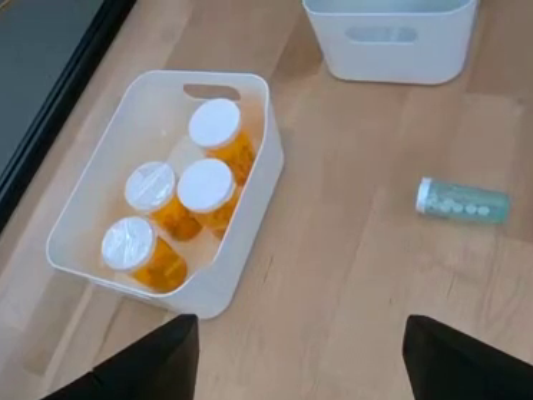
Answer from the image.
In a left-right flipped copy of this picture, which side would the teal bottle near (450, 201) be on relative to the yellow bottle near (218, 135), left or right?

left

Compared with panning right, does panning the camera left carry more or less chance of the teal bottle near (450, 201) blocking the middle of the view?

less

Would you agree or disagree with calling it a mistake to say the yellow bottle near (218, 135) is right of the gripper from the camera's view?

agree

